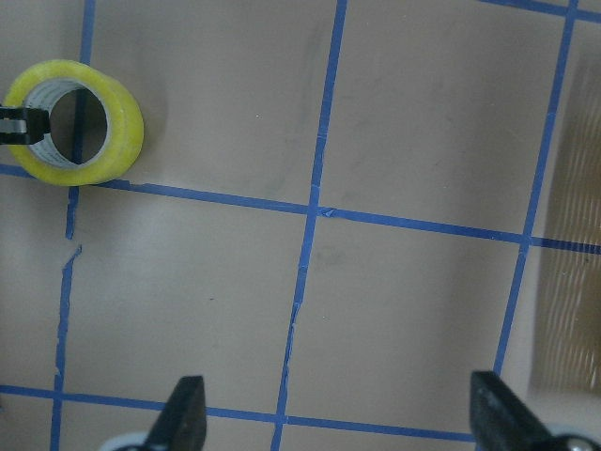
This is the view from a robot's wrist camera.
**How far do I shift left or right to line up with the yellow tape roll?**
Close to 24.6 cm left.

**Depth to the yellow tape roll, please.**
It's about 38.5 cm away.

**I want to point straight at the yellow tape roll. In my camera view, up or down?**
That's a move up.

